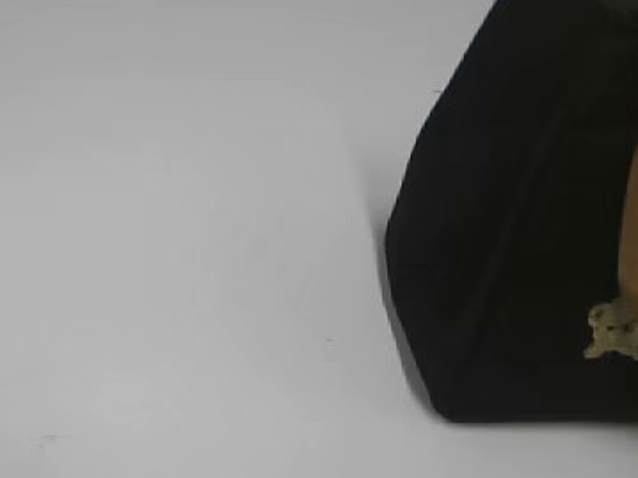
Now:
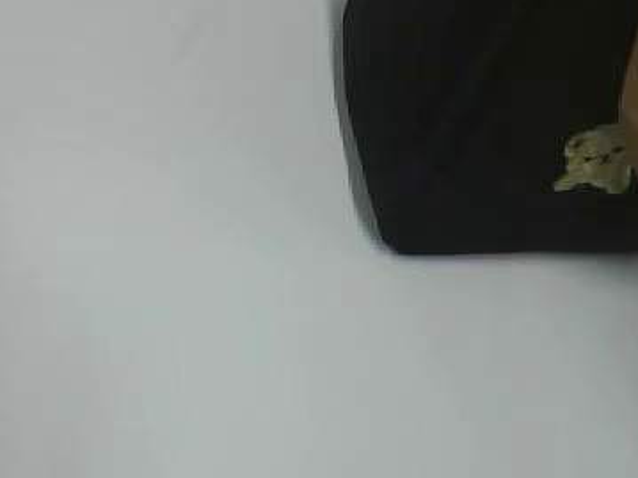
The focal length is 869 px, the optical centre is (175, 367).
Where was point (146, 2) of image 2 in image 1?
[222, 225]
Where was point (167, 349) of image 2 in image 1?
out of view
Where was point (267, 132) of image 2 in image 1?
[326, 321]
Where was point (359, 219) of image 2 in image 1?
[411, 392]
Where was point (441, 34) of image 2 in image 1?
[469, 226]
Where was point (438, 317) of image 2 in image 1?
[490, 475]
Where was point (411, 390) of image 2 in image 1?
out of view
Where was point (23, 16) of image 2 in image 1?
[121, 235]
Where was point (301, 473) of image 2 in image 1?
out of view
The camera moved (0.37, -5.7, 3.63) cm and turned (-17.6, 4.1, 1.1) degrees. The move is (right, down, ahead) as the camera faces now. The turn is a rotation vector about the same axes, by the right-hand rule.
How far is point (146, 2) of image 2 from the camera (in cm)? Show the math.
In image 1: (222, 225)
Lens distortion: small
Corrected for the turn = (222, 225) rotated by (17.6, -4.1, -1.1) degrees = (155, -74)
Disparity in y = -74 − 2 = -76 px
Pixels from centre = -74 − 367 = -441 px
Depth = (focal length × move down − pixels from centre × move ahead) / disparity = (869 × (-5.7) − (-441) × 3.63) / (-76) = (-4953.3 − (-1600.83)) / (-76) = -3352.47 / (-76) = 44.1 cm
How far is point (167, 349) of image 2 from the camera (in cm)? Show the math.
In image 1: out of view, so can't triangulate
Depth by eye ≈ 36.2 cm
